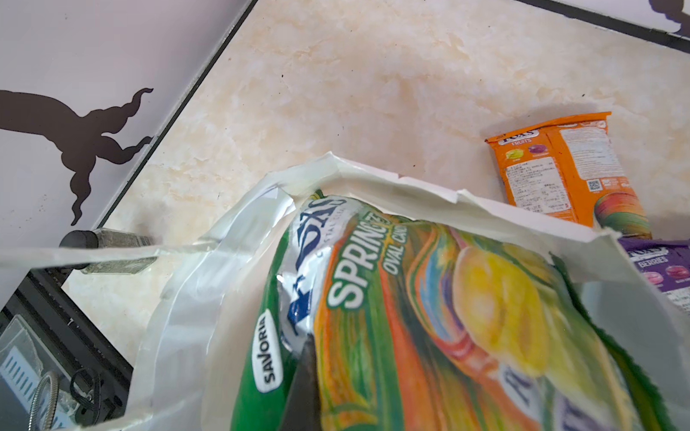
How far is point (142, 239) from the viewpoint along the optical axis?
40.6 centimetres

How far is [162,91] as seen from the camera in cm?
47.7

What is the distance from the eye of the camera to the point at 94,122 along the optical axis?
0.409m

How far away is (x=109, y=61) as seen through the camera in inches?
15.10

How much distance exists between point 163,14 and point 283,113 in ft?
0.800

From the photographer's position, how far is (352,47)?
1.447 ft

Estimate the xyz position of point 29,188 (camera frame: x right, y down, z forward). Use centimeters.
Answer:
(-45.6, -3.6, 37.9)

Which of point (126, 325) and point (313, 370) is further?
point (126, 325)

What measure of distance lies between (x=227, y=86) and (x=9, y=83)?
0.865 ft

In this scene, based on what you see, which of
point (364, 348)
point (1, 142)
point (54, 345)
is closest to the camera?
point (364, 348)

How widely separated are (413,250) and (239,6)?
624 mm

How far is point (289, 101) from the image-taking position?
1.434 feet

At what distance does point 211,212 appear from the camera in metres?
0.419

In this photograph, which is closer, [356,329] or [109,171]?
[356,329]

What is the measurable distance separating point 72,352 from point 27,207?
0.209 meters

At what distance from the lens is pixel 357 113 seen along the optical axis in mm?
420

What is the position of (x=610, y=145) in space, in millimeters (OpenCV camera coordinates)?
(303, -77, 355)
